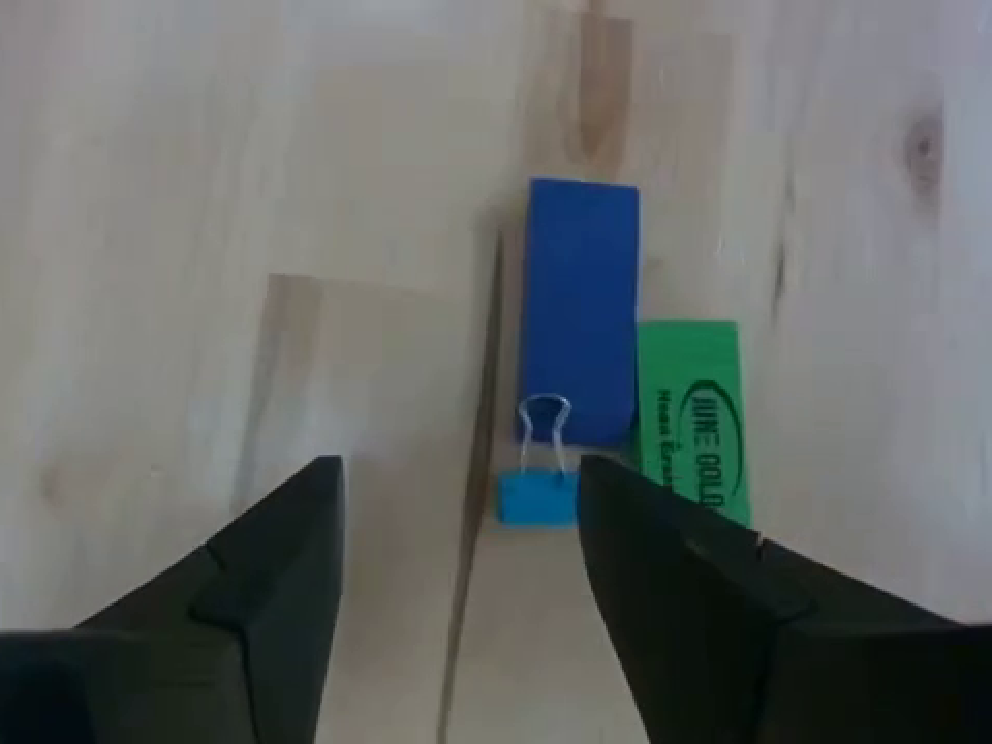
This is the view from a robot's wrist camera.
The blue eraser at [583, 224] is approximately 2.1 cm in width.
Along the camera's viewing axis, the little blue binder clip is 12.1 cm out.
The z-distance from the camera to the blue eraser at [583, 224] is 12.7 cm.
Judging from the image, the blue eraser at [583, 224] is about 4.9 cm long.
